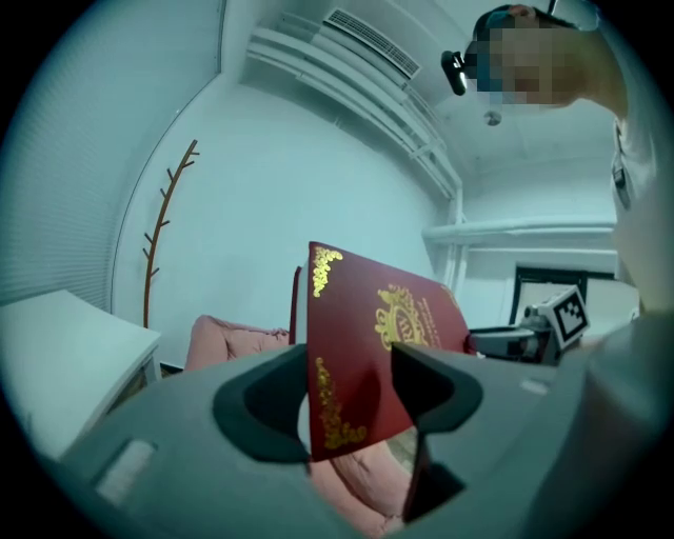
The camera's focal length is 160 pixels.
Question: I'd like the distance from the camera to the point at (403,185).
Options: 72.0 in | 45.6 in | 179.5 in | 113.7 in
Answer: 72.0 in

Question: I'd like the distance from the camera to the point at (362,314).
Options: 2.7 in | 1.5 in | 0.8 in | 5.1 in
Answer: 5.1 in

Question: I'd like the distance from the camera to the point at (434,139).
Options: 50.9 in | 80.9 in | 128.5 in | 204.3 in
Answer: 50.9 in

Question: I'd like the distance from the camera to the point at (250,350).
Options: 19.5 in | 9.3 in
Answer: 19.5 in

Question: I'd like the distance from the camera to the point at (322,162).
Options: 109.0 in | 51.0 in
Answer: 51.0 in

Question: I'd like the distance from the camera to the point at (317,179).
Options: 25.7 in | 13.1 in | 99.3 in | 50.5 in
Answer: 50.5 in

